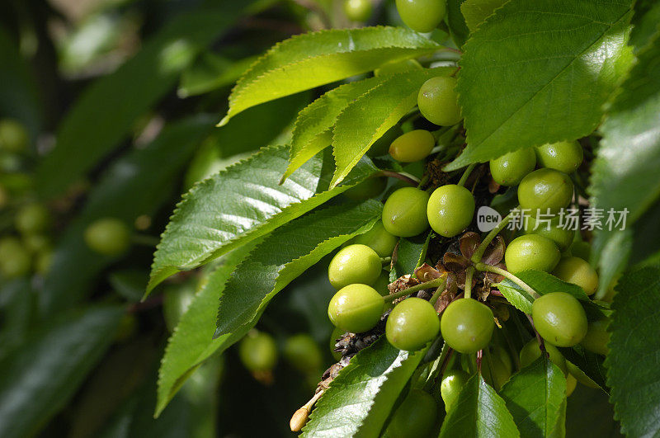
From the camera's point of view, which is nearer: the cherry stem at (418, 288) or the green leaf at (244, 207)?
The cherry stem

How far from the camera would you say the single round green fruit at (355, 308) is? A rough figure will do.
20 cm

